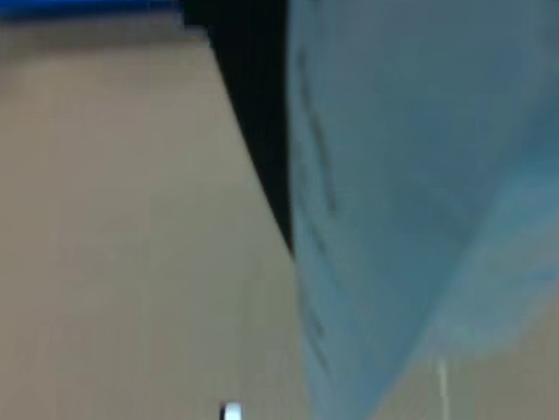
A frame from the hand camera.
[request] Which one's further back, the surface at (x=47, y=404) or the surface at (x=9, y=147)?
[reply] surface at (x=9, y=147)
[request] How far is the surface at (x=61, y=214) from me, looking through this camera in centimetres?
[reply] 38.7
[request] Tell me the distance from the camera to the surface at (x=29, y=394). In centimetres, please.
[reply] 34.4
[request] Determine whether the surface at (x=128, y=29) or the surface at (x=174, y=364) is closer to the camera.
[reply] surface at (x=174, y=364)
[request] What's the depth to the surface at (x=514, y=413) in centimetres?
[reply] 31.8
